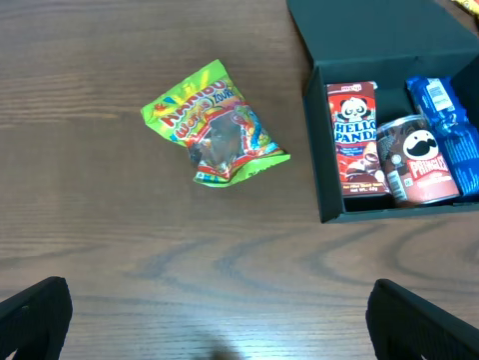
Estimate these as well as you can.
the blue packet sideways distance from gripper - right 27.4 cm
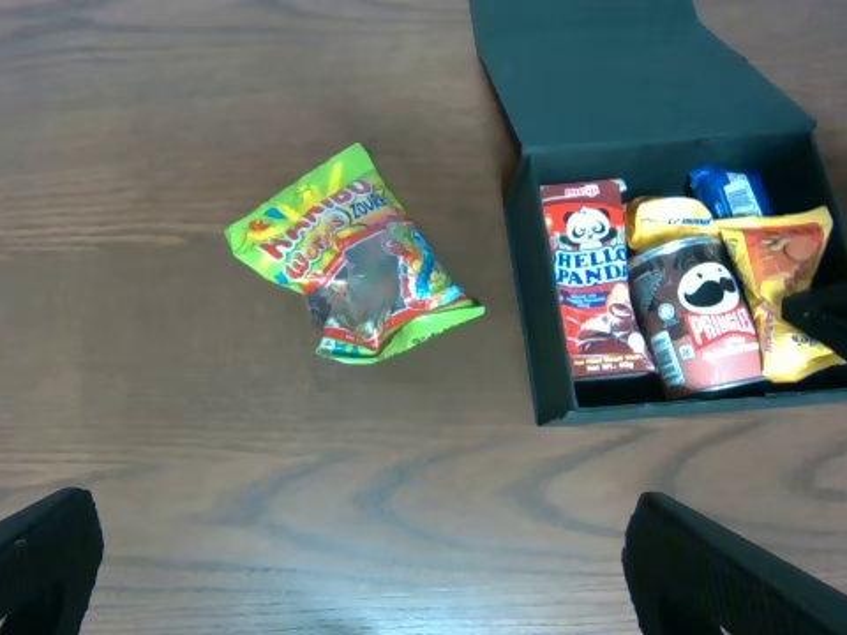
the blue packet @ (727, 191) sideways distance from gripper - right 27.1 cm
